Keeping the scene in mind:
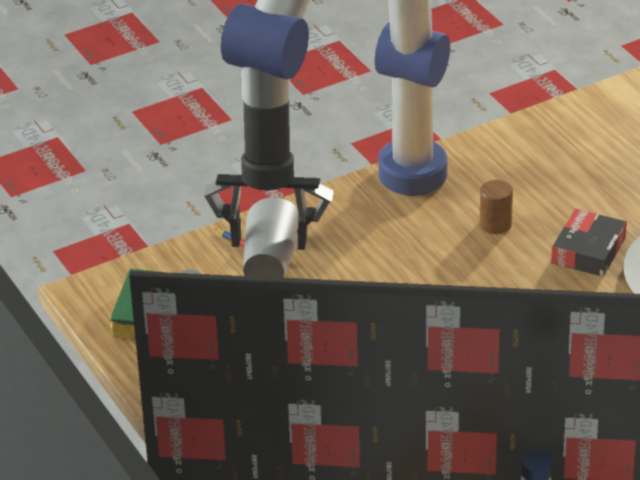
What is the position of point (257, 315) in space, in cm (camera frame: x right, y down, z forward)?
(-6.3, 7.6, 246.2)

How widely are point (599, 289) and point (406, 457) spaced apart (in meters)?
0.581

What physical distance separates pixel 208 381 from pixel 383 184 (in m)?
0.761

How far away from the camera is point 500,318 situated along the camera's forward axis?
2.432 meters

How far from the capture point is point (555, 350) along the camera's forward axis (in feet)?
8.042

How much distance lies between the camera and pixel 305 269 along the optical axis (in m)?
3.103

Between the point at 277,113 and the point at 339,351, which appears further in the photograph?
the point at 277,113

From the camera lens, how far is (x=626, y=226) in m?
3.123

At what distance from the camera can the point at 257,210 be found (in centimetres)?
287.5

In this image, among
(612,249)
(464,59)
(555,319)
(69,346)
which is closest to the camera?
(555,319)

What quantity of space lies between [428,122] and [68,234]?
48.50 inches

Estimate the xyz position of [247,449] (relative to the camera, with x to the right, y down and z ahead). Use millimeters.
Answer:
(-76, 220, 2581)

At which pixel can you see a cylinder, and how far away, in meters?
(496,206), 3.118 meters

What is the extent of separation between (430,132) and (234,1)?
1.680 meters

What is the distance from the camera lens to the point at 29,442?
2.291m

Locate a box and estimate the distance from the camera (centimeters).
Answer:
(589,242), 308.6 centimeters

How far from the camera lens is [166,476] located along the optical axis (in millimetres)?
2619

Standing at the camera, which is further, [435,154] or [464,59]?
[464,59]

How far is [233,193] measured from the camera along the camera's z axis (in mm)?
2808
